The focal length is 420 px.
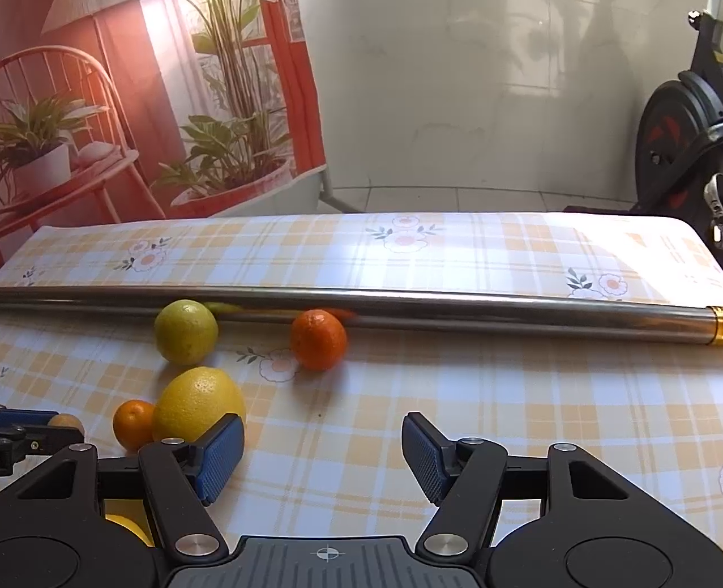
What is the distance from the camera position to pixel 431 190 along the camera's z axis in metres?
1.411

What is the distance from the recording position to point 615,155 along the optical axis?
1.194 meters

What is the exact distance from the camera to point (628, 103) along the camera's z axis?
106.8 cm

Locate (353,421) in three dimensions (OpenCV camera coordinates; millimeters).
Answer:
(-5, 78, 253)

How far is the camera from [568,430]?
22.7 centimetres

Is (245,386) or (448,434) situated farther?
(245,386)

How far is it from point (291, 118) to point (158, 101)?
0.360 m

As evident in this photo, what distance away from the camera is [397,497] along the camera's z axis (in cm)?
21.3

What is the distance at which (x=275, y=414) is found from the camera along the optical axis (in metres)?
0.262

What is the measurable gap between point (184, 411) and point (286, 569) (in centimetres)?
18.2

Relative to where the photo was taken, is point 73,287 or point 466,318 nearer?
point 466,318

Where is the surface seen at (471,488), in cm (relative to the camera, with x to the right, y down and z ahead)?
(2.2, 3.7, 7.5)

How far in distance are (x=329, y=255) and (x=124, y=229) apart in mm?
304

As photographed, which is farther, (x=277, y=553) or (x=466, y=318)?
(x=466, y=318)

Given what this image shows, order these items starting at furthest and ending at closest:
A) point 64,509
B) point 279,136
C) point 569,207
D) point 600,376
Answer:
point 569,207 → point 279,136 → point 600,376 → point 64,509

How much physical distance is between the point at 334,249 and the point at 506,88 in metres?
1.078

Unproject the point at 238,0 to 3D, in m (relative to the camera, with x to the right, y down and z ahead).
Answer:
(-0.270, -0.707, 0.804)

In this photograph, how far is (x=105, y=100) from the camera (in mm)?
743

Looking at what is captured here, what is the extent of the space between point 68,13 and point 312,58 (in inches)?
29.18

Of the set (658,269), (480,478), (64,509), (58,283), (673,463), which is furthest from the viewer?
(58,283)

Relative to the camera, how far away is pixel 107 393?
0.284 metres

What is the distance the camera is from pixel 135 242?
45.2 centimetres

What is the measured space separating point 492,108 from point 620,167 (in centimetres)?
49.6
